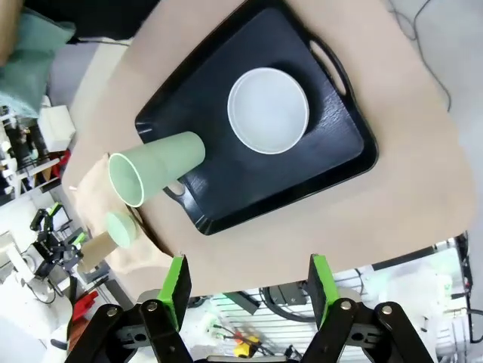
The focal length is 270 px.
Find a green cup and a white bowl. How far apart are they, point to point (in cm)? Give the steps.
Green cup: at (154, 173), depth ≈ 38.0 cm
White bowl: at (268, 110), depth ≈ 38.2 cm
Difference in the image plane ≈ 18.8 cm
Depth difference = 38.2 - 38.0 = 0.2 cm
Total distance = sqrt(difference in the image plane^2 + depth difference^2) = sqrt(18.8^2 + 0.2^2) = 18.8 cm
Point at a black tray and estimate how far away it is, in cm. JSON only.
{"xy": [339, 159], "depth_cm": 37.2}
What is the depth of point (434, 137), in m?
0.29
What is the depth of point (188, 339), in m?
0.88
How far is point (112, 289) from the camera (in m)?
3.80
